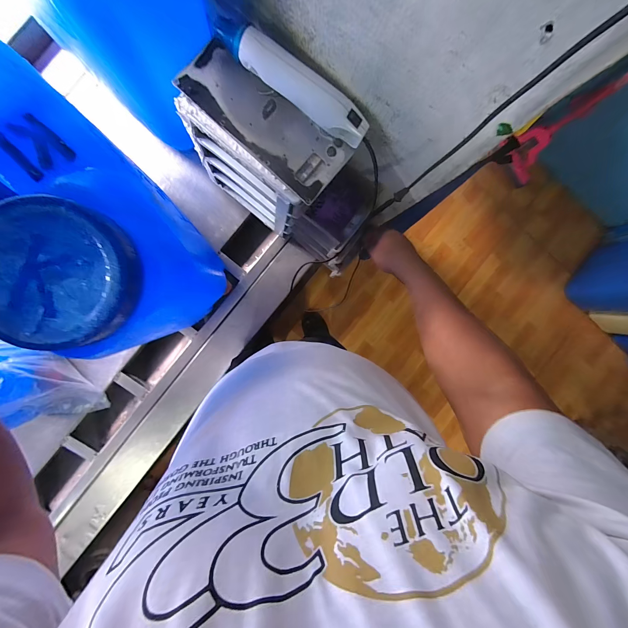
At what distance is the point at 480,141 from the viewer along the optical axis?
0.320 m

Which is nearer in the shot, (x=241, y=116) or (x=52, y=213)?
(x=52, y=213)

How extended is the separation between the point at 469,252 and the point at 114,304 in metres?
1.511

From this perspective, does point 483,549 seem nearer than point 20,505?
Yes

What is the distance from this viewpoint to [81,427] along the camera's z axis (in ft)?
2.160

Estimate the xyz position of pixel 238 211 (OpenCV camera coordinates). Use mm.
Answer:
(-170, -230, 644)

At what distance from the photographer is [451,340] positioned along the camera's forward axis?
0.360m

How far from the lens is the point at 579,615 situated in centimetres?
11.9

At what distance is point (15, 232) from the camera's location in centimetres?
21.9

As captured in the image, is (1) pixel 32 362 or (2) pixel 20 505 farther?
(1) pixel 32 362

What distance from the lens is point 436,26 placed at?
255mm

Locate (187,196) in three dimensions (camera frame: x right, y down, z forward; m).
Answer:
(-0.281, -0.262, 0.638)

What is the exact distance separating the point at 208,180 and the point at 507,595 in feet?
2.399

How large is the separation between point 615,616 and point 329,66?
0.523m

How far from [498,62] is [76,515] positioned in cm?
105.0

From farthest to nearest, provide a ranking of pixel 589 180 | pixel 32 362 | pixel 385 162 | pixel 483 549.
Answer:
pixel 589 180 → pixel 32 362 → pixel 385 162 → pixel 483 549

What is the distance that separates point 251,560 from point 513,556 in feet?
0.457

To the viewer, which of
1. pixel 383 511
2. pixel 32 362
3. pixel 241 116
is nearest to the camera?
pixel 383 511

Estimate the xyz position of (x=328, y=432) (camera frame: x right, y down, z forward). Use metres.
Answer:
(0.013, 0.106, 0.257)

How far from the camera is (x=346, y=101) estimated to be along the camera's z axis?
0.378 meters

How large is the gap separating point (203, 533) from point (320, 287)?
1174 millimetres

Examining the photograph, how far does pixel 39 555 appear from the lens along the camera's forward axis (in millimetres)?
240

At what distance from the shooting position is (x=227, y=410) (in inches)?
12.01
